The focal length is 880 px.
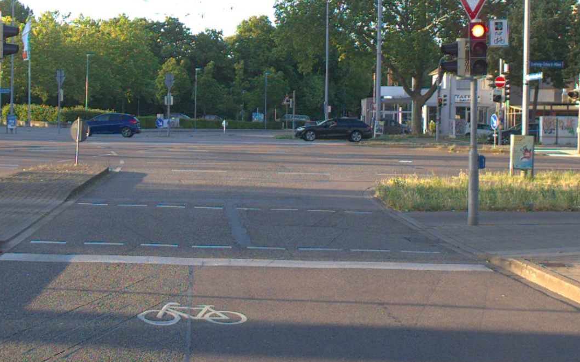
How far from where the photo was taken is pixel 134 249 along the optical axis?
10826 millimetres

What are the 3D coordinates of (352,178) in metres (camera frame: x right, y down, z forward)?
(1.69, -0.07, 24.17)

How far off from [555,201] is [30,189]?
33.0ft

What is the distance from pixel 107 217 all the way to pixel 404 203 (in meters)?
6.00

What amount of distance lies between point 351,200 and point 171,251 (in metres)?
8.04

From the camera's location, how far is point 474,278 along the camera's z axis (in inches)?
371

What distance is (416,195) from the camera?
17.7 meters

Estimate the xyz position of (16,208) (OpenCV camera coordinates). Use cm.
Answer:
(-454, 44, 1446)

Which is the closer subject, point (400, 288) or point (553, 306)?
point (553, 306)

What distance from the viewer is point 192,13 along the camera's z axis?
4003 centimetres

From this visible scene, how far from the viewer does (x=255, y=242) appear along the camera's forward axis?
468 inches

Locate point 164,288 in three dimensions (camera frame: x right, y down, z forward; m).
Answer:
(-1.18, 0.97, 8.34)

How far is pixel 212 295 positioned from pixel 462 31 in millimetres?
68628

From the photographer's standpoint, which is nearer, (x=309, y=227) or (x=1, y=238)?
(x=1, y=238)

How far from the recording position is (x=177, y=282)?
28.7ft

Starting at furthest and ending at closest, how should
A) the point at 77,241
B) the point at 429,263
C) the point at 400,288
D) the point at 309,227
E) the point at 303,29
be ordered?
the point at 303,29
the point at 309,227
the point at 77,241
the point at 429,263
the point at 400,288

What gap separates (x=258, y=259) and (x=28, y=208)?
5729mm

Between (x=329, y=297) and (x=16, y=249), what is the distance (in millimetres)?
4253

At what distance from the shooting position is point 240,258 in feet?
33.7

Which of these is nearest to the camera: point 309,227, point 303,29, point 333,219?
point 309,227

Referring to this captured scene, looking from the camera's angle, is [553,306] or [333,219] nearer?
[553,306]

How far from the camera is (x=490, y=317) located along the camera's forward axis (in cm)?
757

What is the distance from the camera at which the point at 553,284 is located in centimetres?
919
